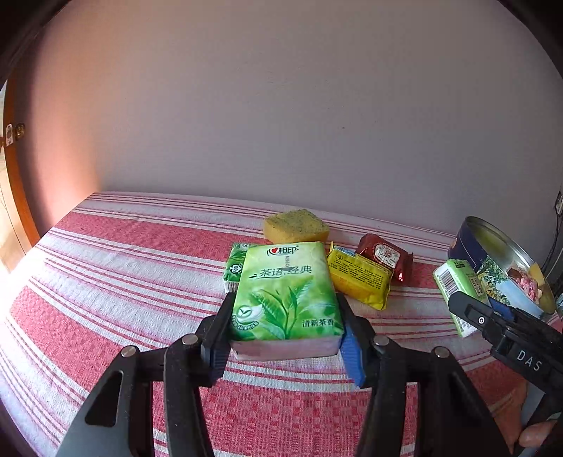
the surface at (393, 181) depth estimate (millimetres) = 316
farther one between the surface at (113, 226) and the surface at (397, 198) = surface at (397, 198)
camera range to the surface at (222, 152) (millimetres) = 309
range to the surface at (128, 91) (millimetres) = 236
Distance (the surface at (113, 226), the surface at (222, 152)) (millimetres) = 218
